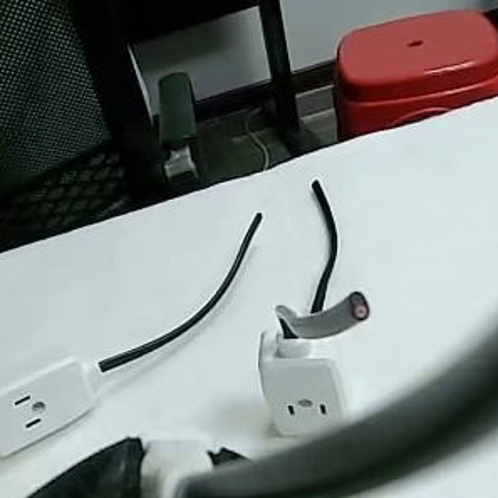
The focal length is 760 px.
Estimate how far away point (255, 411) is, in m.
0.31
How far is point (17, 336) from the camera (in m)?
0.40
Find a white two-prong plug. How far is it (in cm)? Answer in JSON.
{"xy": [299, 369], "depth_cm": 26.6}
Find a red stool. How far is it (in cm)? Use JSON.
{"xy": [418, 67], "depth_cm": 103.8}
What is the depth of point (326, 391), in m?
0.27
